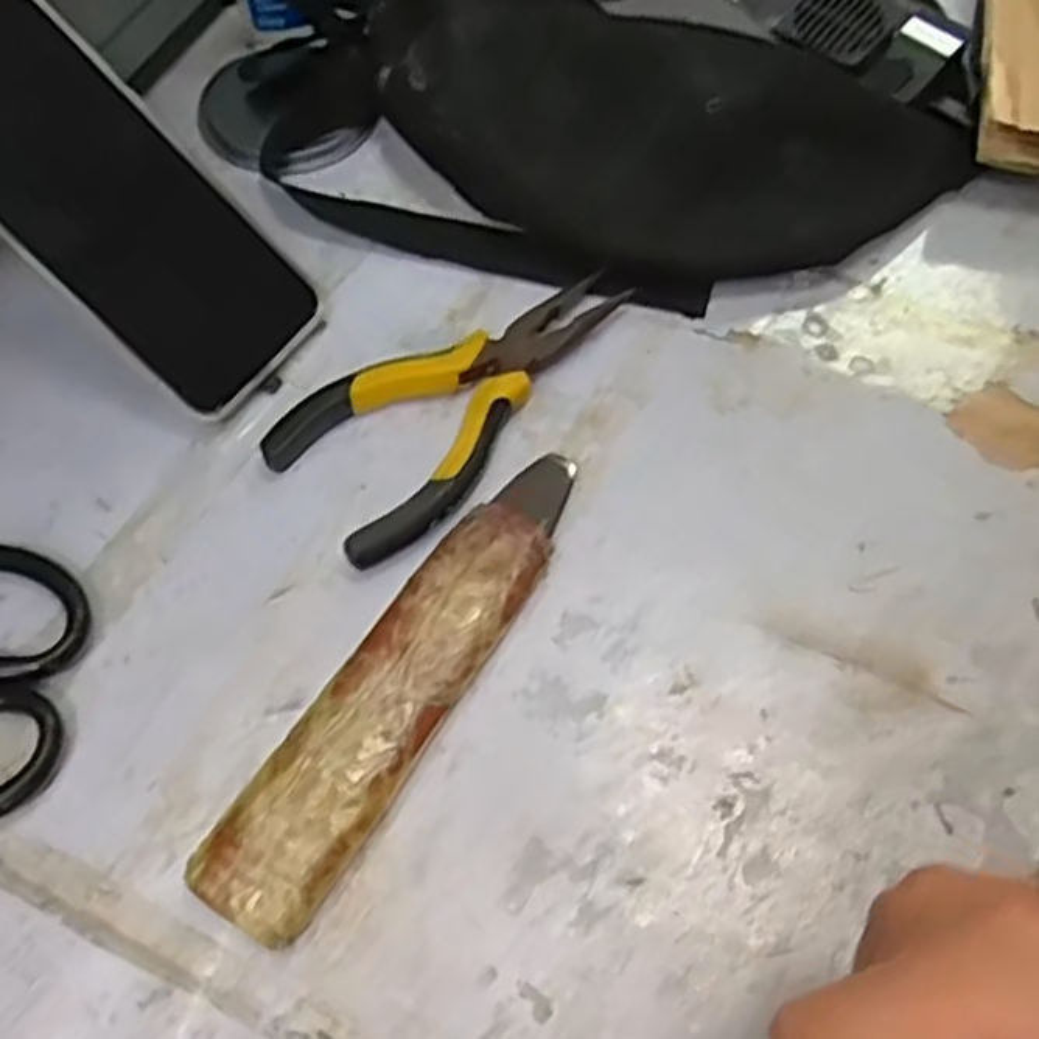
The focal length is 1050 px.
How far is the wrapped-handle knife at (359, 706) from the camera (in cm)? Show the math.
Edge pixels: (571, 461), (227, 921)
Real size across the line of sight ≈ 19.4 cm
Size in pixels = √((571 − 227)² + (921 − 461)²) = 574 px
Depth = focal length × real size ÷ size in pixels = 1050 × 19.4 ÷ 574 = 35.5 cm
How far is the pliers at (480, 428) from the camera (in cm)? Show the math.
Edge pixels: (262, 456), (630, 292)
Real size across the line of sight ≈ 15.5 cm
Size in pixels = √((630 − 262)² + (456 − 292)²) = 403 px
Depth = focal length × real size ÷ size in pixels = 1050 × 15.5 ÷ 403 = 40.4 cm
